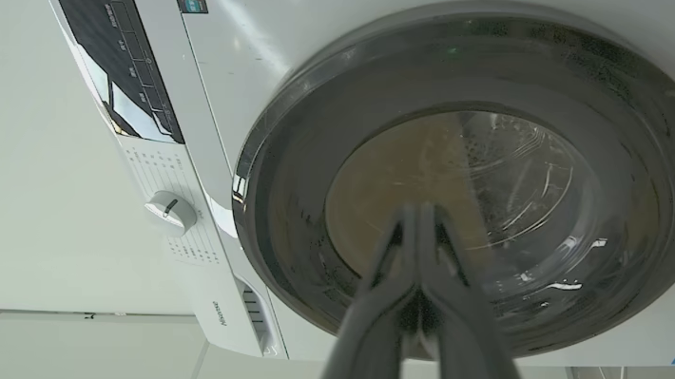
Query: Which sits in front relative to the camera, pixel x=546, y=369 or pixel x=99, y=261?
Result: For pixel x=546, y=369 versus pixel x=99, y=261, closer to the camera is pixel x=546, y=369.
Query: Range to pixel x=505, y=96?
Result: The camera is separated from pixel x=505, y=96 by 14.9 inches.
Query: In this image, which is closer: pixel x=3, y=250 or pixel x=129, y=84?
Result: Checking pixel x=3, y=250 against pixel x=129, y=84, the one with less depth is pixel x=129, y=84.
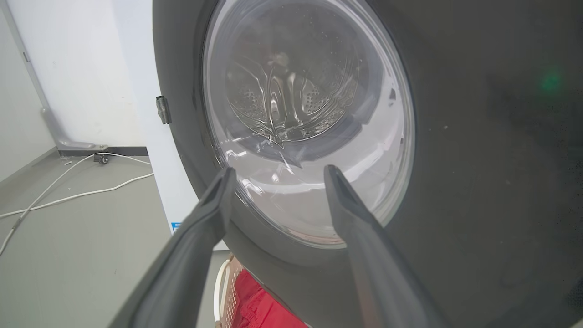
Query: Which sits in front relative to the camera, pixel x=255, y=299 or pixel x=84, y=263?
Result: For pixel x=255, y=299 versus pixel x=84, y=263, closer to the camera is pixel x=255, y=299.
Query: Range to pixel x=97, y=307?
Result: The camera is separated from pixel x=97, y=307 by 19.8 inches.
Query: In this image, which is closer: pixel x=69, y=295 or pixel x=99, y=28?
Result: Checking pixel x=69, y=295 against pixel x=99, y=28, the one with less depth is pixel x=69, y=295.
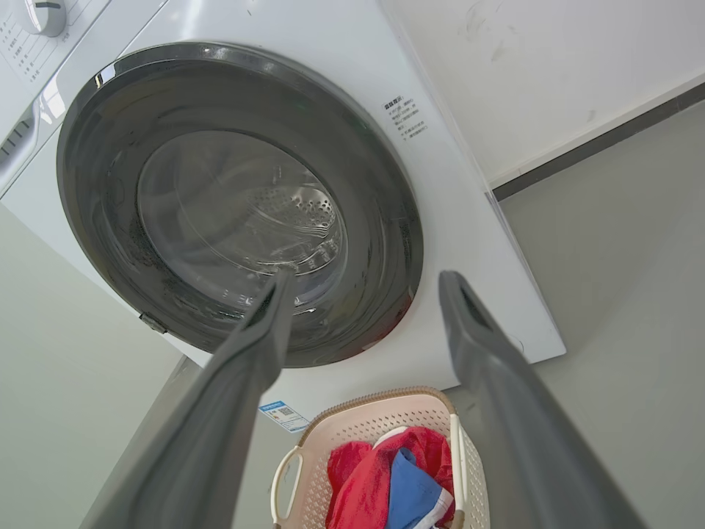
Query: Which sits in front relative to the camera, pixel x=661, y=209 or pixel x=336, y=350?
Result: For pixel x=661, y=209 versus pixel x=336, y=350, closer to the camera is pixel x=336, y=350.
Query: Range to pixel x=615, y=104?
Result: The camera is separated from pixel x=615, y=104 by 34.2 inches.
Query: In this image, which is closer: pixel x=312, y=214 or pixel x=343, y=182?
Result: Checking pixel x=312, y=214 against pixel x=343, y=182, the one with less depth is pixel x=343, y=182.
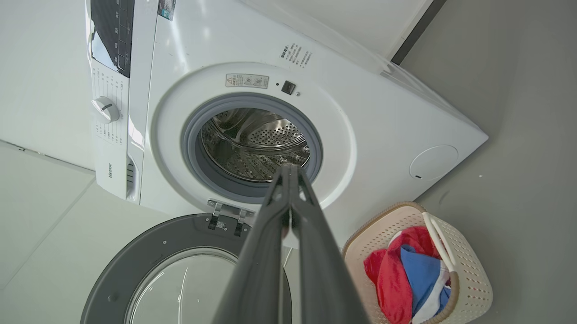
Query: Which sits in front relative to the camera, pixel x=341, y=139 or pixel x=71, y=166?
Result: For pixel x=341, y=139 versus pixel x=71, y=166, closer to the camera is pixel x=341, y=139.
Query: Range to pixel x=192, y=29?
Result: The camera is separated from pixel x=192, y=29 by 14.0 inches.
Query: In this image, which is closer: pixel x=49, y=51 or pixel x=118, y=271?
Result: Checking pixel x=49, y=51 against pixel x=118, y=271, the one with less depth is pixel x=118, y=271.
